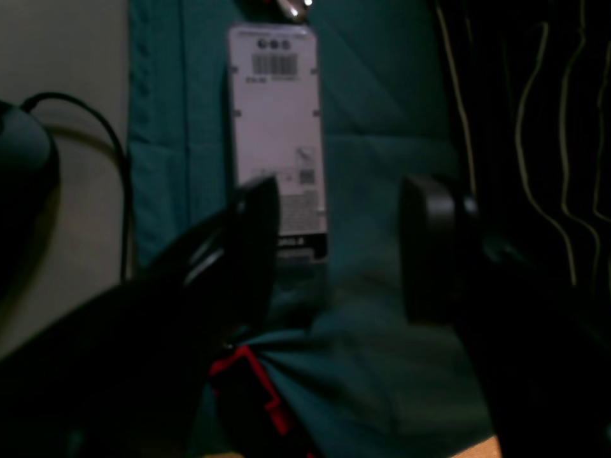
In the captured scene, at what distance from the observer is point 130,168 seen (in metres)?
0.181

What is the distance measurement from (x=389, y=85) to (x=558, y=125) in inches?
4.75

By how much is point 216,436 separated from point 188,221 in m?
0.115

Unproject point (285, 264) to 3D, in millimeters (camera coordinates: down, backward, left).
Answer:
(19, -188, 10)

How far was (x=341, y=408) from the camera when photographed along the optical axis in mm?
200

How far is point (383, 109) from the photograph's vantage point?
0.210 metres

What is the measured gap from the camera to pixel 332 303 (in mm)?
202

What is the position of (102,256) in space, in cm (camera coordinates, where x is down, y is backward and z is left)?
(1.5, -19.5, 10.5)

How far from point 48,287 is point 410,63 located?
0.239 metres

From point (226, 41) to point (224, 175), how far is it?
69 millimetres

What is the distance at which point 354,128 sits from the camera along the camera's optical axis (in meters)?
0.208

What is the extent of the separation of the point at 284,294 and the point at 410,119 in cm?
13.1

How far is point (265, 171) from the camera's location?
0.609ft

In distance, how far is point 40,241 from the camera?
0.636ft

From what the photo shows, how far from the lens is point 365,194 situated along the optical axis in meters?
0.207

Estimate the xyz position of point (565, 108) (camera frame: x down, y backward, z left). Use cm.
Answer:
(-8.3, -21.5, -17.7)

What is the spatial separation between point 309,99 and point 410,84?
0.070 meters

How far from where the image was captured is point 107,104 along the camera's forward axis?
0.650 ft
